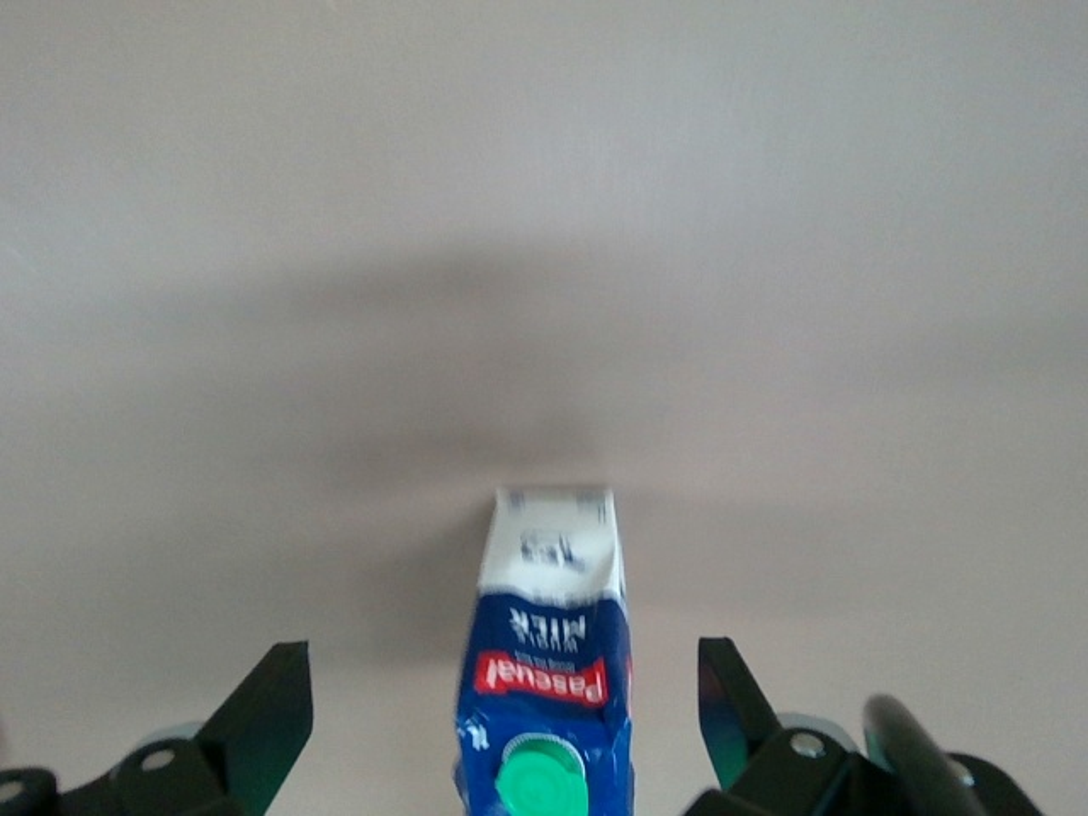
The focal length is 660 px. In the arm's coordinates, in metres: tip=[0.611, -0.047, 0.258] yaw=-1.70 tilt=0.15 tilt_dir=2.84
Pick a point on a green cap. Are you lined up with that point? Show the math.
Green cap: at (541, 774)
Going straight down, the gripper lands at: (537, 398)
Error right in the image ≈ 0.006 m
Error up in the image ≈ -0.096 m
Image right, in the arm's axes = (cos(yaw), sin(yaw)) = (cos(-1.70), sin(-1.70)) = (-0.129, -0.992)
Image up, in the arm's axes = (-sin(yaw), cos(yaw)) = (0.992, -0.129)
Move = error right × image right + error up × image up = 0.006 × (-0.129, -0.992) + (-0.096) × (0.992, -0.129) = (-0.096, 0.006) m
Target = tip + move = (0.611, -0.047) + (-0.096, 0.006) = (0.515, -0.041) m
Length of the move = √((-0.096)² + 0.006²) = 0.096 m
Lined up (within 0.02 m)? 0.096 ≥ 0.02, so no
